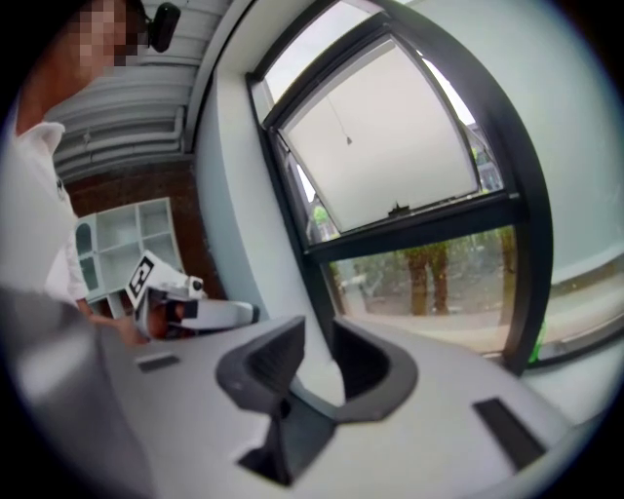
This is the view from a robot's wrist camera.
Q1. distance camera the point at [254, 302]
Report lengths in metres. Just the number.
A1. 0.690

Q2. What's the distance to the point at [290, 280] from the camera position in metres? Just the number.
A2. 0.725

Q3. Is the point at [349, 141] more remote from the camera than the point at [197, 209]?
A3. No.

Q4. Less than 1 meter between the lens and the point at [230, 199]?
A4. Yes.

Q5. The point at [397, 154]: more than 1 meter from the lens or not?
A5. No.

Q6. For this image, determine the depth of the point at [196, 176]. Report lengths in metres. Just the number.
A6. 1.389

